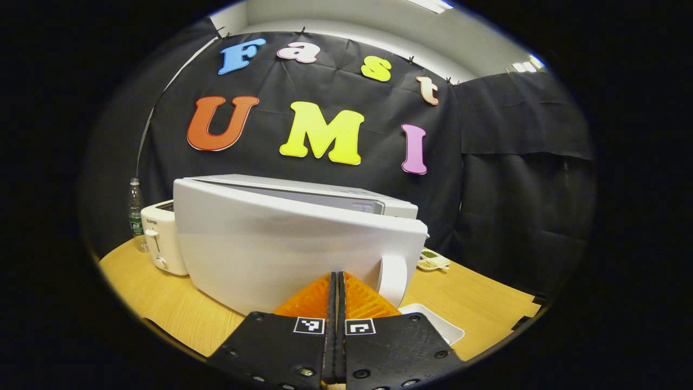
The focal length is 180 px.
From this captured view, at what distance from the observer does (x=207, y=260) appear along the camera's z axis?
13.5 centimetres

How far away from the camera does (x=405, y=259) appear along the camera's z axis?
134 millimetres

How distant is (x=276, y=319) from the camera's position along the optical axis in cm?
6.2

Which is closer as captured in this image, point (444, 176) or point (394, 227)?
point (394, 227)

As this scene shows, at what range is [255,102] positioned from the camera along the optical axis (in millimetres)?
549

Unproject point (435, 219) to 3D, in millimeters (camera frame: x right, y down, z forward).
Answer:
(493, 129, 841)

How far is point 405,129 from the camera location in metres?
0.75

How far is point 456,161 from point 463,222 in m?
0.41

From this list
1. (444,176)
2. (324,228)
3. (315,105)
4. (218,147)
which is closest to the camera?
(324,228)

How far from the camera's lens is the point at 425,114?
31.58 inches

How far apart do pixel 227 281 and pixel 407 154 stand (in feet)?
2.72

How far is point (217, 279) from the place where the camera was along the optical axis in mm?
138

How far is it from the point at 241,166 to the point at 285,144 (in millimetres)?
198

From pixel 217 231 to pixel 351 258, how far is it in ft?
0.42

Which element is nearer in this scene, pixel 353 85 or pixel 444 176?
pixel 353 85

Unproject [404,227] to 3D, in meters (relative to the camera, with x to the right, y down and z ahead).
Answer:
(0.049, 0.027, 0.132)

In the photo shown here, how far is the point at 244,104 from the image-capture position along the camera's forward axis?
532 millimetres

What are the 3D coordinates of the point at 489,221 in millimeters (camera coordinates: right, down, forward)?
(840, 152, 735)

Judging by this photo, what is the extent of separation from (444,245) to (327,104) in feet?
3.50

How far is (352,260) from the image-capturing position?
0.435ft

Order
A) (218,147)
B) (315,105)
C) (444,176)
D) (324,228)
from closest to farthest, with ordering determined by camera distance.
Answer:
1. (324,228)
2. (218,147)
3. (315,105)
4. (444,176)

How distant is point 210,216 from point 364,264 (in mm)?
151

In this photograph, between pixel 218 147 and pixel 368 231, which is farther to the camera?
pixel 218 147
